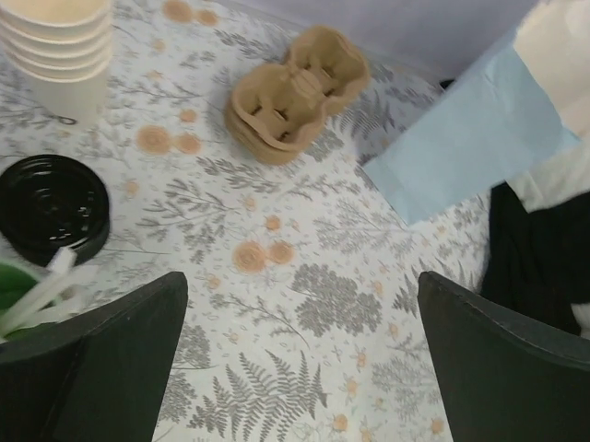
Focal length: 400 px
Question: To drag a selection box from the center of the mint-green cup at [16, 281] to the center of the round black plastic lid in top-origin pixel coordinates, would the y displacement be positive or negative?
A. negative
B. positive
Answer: A

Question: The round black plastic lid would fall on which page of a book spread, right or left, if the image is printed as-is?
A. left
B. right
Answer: A

